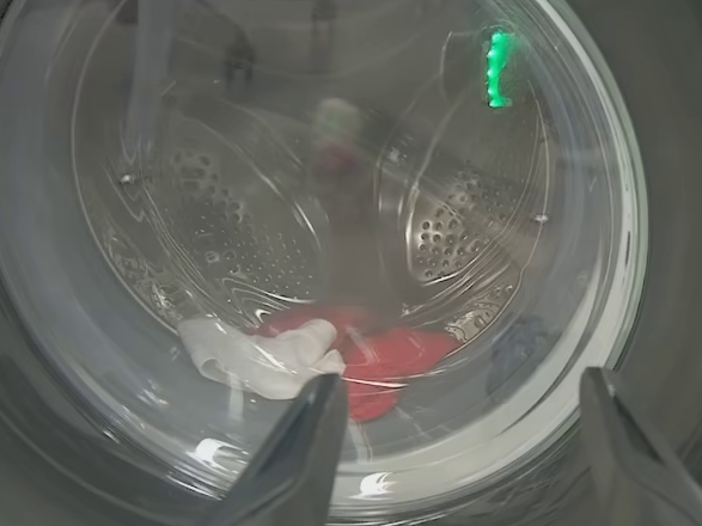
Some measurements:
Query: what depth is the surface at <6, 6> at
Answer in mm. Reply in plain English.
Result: In this image, the depth of the surface at <6, 6> is roughly 286 mm.
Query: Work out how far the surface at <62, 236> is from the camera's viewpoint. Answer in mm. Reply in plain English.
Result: The distance between the lens and the surface at <62, 236> is 347 mm.
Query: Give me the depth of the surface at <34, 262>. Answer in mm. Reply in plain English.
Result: From the viewpoint of this photo, the surface at <34, 262> is 338 mm away.
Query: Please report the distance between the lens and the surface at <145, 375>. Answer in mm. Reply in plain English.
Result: From the lens, the surface at <145, 375> is about 369 mm away.
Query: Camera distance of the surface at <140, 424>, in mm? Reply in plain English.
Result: Along the camera's viewing axis, the surface at <140, 424> is 366 mm out.
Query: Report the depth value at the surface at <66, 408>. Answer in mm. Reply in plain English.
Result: From the look of it, the surface at <66, 408> is 347 mm from the camera.
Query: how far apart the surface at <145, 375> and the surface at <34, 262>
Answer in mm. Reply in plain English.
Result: The estimated distance from the surface at <34, 262> to the surface at <145, 375> is 84 mm.
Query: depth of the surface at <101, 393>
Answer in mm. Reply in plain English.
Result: The picture puts the surface at <101, 393> at a depth of 359 mm.
